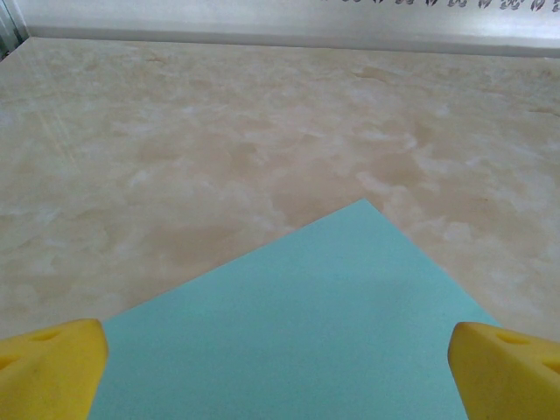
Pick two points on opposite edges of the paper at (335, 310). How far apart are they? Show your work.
Physical size ≈ 17.7 cm
Opposite edges: (130, 310), (482, 310)
Size in the image = 482 − 130 = 352 px
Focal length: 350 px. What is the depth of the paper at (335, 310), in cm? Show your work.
Depth = focal length × physical size ÷ size in the image = 350 × 17.7 ÷ 352 = 17.6 cm
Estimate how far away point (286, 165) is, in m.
0.244
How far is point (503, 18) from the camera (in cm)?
39.4
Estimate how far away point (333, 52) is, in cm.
37.3
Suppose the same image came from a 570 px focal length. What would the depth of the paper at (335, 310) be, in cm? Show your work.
Depth = focal length × physical size ÷ size in the image = 570 × 17.7 ÷ 352 = 28.7 cm
